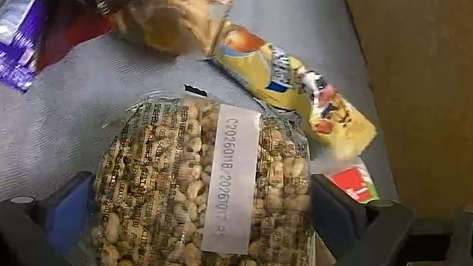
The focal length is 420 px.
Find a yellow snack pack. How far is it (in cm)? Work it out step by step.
Pixel: (277, 78)
Opposite edges: (278, 108), (308, 69)
Size in pixels = √((308 − 278)² + (108 − 69)²) = 49 px
Real size ≈ 2.8 cm
Depth = focal length × real size ÷ size in pixels = 420 × 2.8 ÷ 49 = 24.0 cm
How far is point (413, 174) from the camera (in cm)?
25.1
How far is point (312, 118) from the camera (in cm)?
22.7
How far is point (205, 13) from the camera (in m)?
0.197
